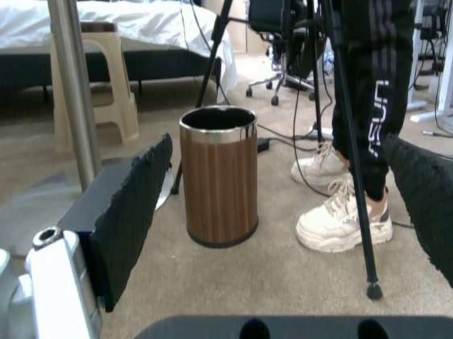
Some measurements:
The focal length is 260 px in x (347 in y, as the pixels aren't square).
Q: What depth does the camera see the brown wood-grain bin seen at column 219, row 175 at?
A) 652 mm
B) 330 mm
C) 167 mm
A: A
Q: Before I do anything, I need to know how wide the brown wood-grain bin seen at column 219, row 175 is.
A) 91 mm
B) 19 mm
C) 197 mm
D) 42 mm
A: C
